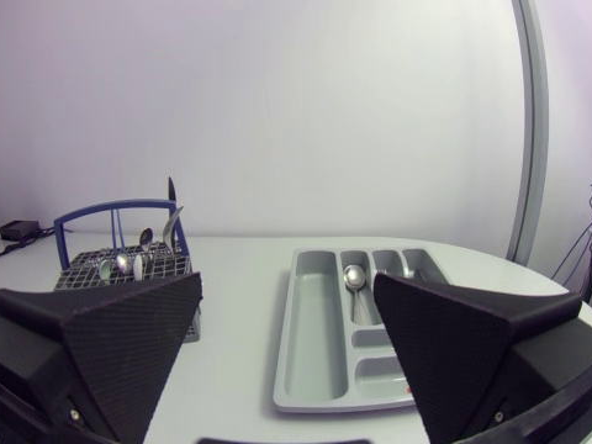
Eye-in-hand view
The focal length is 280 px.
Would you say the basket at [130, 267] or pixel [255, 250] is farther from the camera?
pixel [255, 250]
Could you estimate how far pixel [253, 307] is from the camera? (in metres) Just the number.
0.485
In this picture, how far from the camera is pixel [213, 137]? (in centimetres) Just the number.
73.1
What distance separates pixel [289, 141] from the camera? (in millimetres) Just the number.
730
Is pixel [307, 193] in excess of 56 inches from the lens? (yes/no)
no
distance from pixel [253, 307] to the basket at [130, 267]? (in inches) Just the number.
8.9
